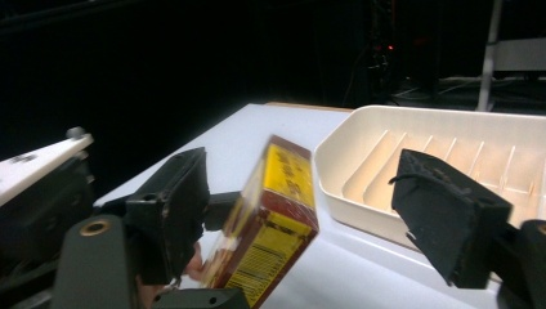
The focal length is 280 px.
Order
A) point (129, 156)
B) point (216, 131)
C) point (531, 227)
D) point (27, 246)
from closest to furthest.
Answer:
point (531, 227)
point (27, 246)
point (216, 131)
point (129, 156)

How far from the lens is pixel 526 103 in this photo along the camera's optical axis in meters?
1.565

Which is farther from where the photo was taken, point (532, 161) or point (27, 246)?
point (532, 161)

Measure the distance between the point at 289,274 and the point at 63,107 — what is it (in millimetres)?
991

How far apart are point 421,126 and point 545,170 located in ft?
0.392

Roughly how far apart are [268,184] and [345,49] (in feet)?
5.461

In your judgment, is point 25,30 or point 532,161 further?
point 25,30

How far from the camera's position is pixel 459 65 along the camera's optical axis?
188.4 centimetres

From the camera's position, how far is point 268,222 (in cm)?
9.9

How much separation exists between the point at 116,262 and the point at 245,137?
1.812 ft

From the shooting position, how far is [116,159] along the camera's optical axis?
3.588 ft

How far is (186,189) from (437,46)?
5.846ft

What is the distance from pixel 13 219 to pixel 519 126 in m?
0.400

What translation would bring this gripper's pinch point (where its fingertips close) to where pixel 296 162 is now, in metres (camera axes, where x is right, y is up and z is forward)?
(0.003, 0.002, 0.022)

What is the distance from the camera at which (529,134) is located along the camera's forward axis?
27.5 centimetres

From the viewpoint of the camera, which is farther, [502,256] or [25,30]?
[25,30]

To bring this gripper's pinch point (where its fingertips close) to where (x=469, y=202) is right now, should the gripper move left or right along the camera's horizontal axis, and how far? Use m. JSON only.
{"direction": "right", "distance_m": 0.042}

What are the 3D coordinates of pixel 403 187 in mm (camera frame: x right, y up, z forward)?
(48, -12, 103)

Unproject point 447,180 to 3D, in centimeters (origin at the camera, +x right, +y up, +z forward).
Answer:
(5.1, -0.8, 8.2)

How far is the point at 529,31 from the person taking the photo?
4.714 feet

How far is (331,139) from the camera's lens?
338mm

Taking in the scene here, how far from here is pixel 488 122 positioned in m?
0.294

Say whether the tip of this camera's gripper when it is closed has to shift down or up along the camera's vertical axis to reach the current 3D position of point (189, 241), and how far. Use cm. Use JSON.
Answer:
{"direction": "down", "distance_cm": 2.0}

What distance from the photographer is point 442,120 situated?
1.055 feet

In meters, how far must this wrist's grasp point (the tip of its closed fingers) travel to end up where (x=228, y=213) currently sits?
0.078

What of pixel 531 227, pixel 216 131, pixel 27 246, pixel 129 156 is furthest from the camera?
pixel 129 156

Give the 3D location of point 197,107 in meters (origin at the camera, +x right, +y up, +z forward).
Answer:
(-0.360, 0.224, 1.348)
